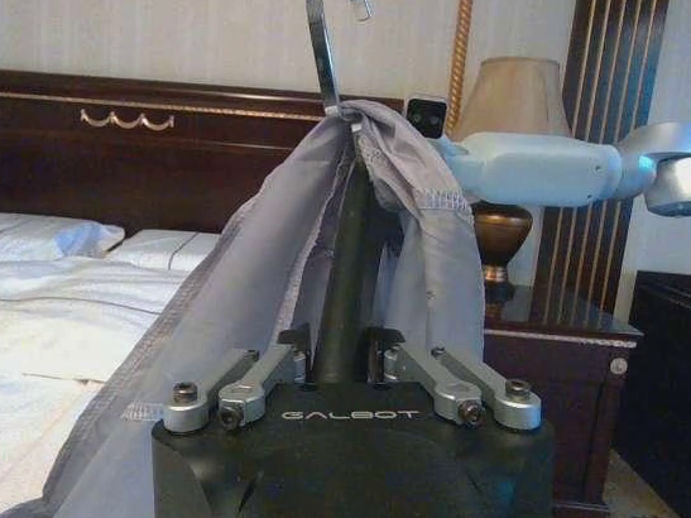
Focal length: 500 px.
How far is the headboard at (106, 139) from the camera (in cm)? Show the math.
True span ~ 51.6 cm
Edges: (101, 220), (111, 78)
Span in pixels = sqrt((111 - 101)**2 + (220 - 78)**2) = 142 px
Depth = focal length * true span / span in pixels = 500 * 51.6 / 142 = 181.7 cm
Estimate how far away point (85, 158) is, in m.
1.81
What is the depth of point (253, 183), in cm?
179.9
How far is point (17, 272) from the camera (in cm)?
108.3
